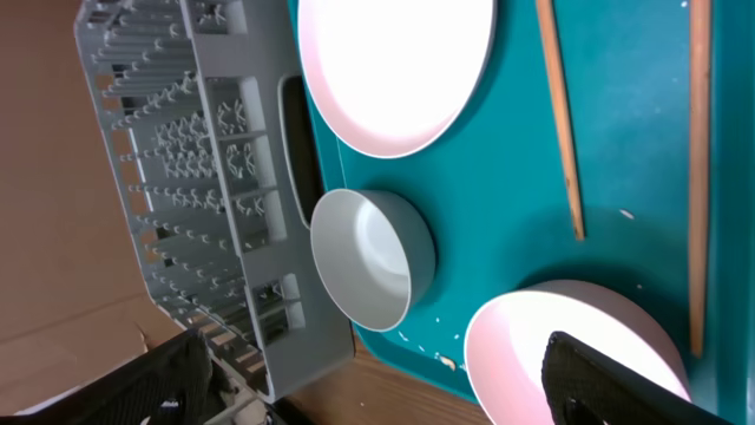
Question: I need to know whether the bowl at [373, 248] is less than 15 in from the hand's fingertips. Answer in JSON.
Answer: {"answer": true}

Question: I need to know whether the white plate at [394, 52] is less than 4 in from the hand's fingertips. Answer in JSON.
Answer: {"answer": false}

